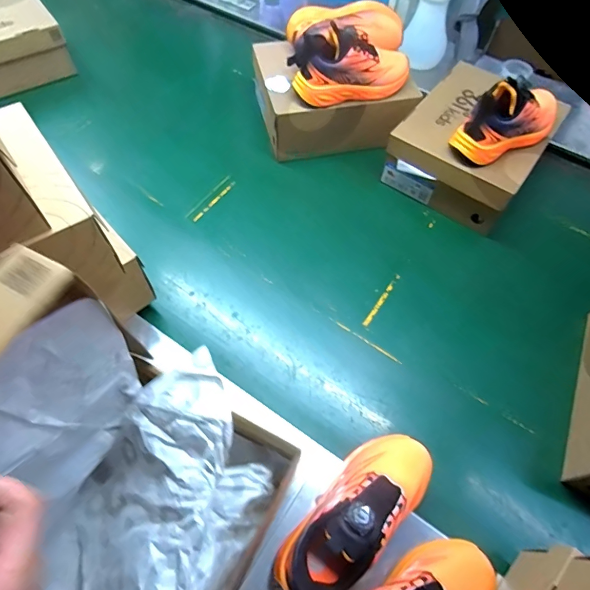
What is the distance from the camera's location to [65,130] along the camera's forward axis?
2.836ft

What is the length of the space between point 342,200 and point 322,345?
31.5 cm

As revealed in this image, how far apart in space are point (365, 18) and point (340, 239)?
0.426 metres

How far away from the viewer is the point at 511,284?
70.9 cm

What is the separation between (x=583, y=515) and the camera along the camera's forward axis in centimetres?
53.4

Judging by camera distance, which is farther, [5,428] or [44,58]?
[44,58]

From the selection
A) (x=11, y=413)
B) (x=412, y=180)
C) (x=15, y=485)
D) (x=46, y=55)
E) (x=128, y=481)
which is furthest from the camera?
(x=46, y=55)

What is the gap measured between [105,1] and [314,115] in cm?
82.6

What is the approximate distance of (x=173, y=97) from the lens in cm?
97.8

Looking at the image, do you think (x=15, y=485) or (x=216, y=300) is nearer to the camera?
(x=15, y=485)

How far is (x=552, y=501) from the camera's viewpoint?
0.559 metres

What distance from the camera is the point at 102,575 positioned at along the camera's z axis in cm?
42.8

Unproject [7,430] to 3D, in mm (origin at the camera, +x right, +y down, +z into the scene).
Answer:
(-225, 106, 322)

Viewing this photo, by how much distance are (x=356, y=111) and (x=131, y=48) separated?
66.5 centimetres

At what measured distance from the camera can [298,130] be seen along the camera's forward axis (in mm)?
791

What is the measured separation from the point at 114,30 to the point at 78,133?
1.360 feet

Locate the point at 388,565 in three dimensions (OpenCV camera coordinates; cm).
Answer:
(11.2, 32.4, 49.4)

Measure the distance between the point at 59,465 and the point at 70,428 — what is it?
5.4cm

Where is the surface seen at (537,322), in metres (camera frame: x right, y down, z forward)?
(0.399, 0.045, 0.678)

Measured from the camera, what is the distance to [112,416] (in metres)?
0.454

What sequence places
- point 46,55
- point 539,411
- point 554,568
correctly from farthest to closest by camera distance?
1. point 46,55
2. point 539,411
3. point 554,568

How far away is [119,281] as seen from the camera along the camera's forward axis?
0.542 meters

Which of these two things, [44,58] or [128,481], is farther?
[44,58]
